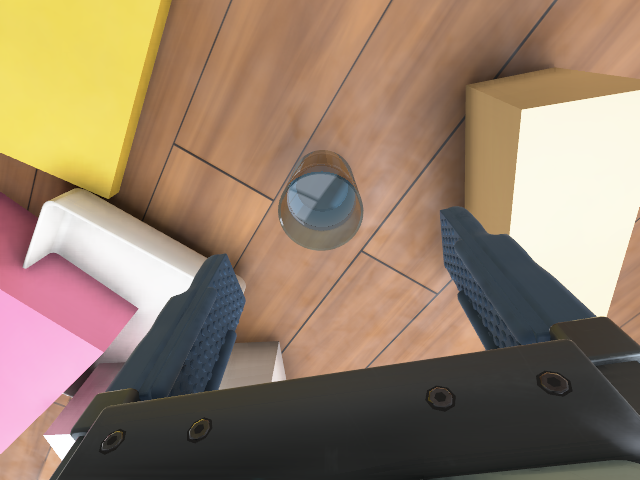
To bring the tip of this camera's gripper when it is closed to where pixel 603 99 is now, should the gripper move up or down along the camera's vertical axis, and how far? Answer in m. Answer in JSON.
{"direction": "up", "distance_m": 0.091}

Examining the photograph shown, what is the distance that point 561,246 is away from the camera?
248 mm

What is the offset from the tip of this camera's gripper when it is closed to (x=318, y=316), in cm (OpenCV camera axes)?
(-0.9, 9.5, 30.1)

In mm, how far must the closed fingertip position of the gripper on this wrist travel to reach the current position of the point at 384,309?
314

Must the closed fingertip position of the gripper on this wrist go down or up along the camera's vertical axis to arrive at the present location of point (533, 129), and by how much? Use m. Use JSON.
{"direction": "up", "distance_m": 0.078}

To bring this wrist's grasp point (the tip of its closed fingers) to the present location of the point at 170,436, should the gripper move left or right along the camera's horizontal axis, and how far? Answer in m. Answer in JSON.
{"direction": "left", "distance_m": 0.034}

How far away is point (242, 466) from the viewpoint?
0.175 ft

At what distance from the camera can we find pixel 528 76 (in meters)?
0.297

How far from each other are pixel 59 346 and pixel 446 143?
45.8 cm

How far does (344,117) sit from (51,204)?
29.3cm

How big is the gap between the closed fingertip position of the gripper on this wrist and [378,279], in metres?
0.282

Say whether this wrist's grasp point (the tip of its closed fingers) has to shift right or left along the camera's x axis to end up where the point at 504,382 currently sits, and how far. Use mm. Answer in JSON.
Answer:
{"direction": "right", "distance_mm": 24}

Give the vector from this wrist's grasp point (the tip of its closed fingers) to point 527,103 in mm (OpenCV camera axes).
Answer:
(127, -96, 62)

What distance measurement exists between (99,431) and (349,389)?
5.0 cm

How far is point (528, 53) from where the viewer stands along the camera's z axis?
1.008ft

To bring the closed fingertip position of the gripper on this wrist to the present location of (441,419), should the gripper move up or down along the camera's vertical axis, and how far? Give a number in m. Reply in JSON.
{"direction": "down", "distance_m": 0.020}

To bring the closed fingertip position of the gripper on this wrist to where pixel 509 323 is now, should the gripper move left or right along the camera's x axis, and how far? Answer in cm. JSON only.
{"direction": "right", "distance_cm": 3.9}

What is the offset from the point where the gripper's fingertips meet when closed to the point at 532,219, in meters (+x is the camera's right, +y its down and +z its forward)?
(0.145, -0.023, 0.087)

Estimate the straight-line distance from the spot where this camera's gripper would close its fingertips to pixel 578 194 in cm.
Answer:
18.8

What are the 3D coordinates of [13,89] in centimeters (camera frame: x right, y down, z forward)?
(-28.2, -13.9, 30.8)
